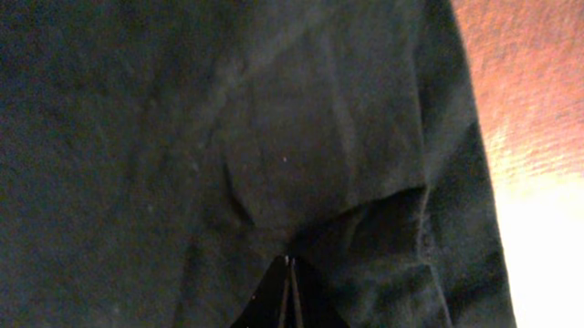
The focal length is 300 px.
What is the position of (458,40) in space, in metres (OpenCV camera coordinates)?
(0.053, -0.038, 0.091)

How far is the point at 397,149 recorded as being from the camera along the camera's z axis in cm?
9.5

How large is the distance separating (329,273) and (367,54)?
0.241ft

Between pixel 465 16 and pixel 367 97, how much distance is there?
38mm

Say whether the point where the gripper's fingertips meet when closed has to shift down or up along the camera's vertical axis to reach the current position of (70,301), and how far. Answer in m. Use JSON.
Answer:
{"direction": "down", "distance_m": 0.024}

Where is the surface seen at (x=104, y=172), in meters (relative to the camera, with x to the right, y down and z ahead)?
(-0.074, 0.004, 0.118)

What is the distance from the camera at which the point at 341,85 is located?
98 mm

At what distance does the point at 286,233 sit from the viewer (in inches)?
4.11

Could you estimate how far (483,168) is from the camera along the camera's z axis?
92 mm

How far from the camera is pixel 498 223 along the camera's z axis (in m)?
0.092

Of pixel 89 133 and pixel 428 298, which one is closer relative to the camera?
pixel 428 298

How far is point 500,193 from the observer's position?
0.092m

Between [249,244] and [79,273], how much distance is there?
0.077m

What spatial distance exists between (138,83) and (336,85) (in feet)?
0.243

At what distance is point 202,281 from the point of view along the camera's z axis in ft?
0.367

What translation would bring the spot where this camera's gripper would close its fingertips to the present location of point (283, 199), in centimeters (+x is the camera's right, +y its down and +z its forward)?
(-0.2, -2.2, 0.9)

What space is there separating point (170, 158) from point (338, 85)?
0.067 meters

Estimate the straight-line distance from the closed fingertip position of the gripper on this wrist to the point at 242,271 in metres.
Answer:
0.023

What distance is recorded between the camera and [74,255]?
123mm

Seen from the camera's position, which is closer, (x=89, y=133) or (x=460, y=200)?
(x=460, y=200)

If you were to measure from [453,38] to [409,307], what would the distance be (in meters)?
0.088

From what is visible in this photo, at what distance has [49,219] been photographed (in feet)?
0.406

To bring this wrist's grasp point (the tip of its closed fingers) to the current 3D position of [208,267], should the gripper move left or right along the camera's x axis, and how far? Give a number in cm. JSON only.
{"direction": "left", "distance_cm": 3.0}

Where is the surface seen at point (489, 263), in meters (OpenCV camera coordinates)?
(0.063, 0.032, 0.093)
